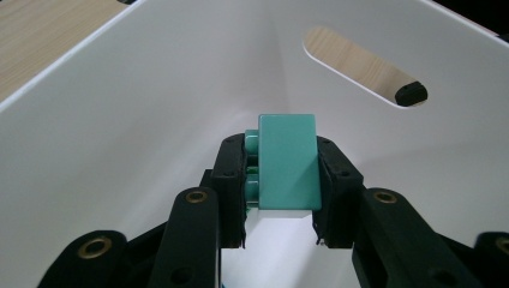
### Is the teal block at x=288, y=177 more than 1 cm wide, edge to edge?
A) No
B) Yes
B

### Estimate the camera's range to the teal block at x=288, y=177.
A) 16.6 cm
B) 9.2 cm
B

